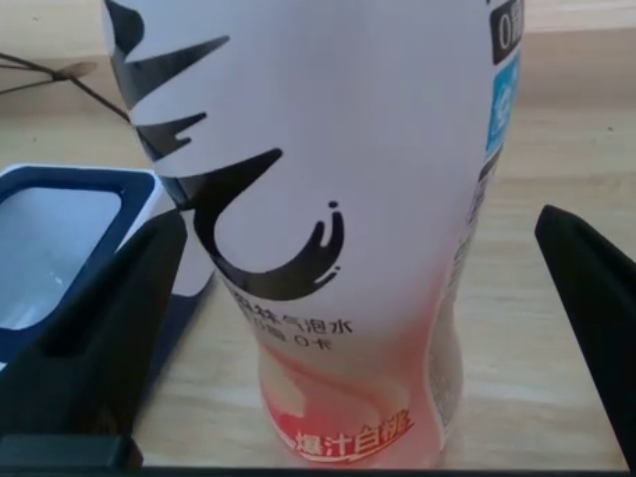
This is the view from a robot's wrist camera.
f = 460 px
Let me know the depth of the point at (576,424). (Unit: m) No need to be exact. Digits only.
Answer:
0.15
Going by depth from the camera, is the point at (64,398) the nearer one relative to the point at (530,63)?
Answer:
Yes
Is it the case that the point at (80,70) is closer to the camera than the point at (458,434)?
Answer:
No
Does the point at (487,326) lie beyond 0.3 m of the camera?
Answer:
No
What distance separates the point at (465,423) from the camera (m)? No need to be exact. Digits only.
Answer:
0.16
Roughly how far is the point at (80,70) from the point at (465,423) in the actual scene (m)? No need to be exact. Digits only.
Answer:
0.47
